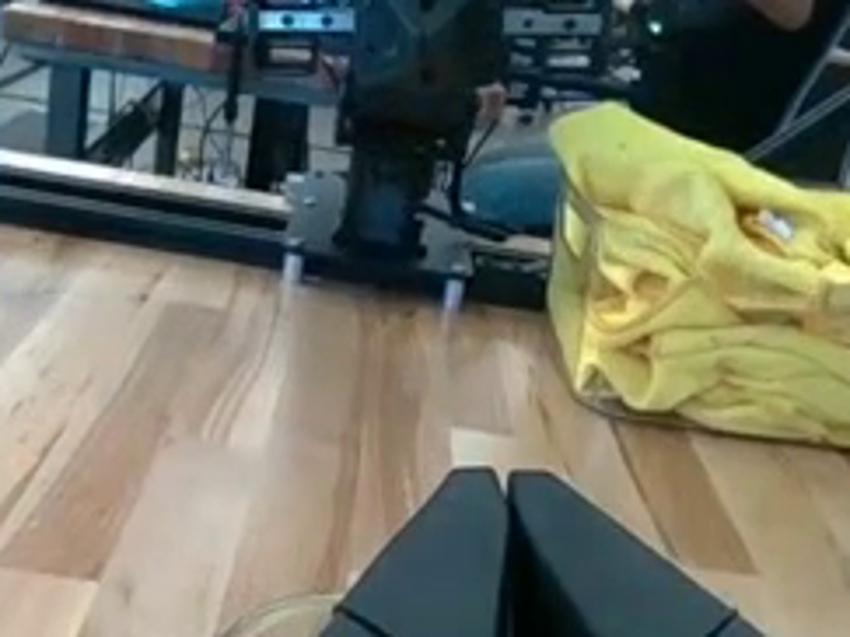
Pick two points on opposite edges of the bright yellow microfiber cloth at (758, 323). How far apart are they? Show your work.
True span: about 13.7 cm
Edges: (730, 428), (795, 188)
Span in the image = sqrt((795 - 730)^2 + (428 - 188)^2) = 249 px
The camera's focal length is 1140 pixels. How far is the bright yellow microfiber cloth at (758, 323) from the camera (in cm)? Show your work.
Distance from the camera = focal length * true span / span in the image = 1140 * 13.7 / 249 = 62.7 cm
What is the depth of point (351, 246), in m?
0.762
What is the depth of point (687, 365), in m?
0.612
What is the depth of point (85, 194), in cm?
81.4
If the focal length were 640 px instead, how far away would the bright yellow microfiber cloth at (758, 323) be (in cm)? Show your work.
Distance from the camera = focal length * true span / span in the image = 640 * 13.7 / 249 = 35.2 cm
